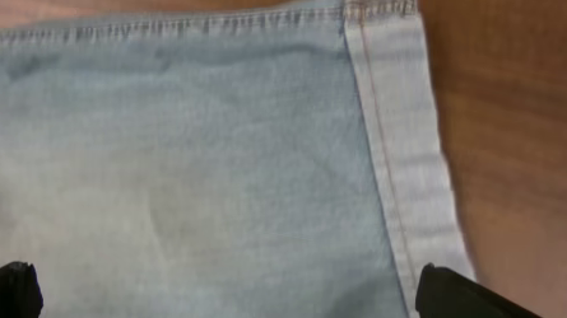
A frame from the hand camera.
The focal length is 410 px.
left or right for the denim at (153, 153)
Answer: left
Measured only along the gripper's pointing direction, how far away from the fingertips is the denim at (153, 153) in inches? Leave out the unit.
Answer: 5.6
